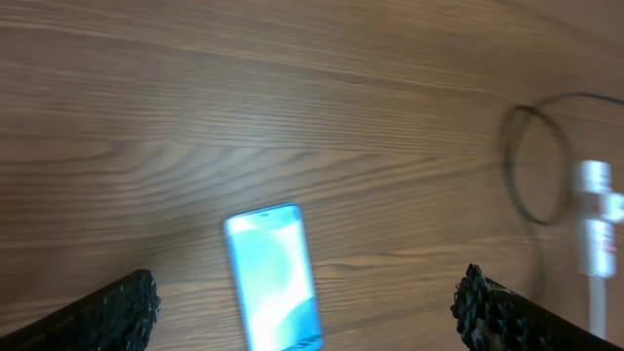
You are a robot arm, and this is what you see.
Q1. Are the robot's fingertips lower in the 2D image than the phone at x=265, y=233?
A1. yes

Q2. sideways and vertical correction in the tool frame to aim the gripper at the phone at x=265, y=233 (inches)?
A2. 1.8 left; 4.5 down

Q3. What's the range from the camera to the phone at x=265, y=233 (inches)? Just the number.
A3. 12.1

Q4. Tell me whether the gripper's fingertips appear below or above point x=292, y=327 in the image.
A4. above

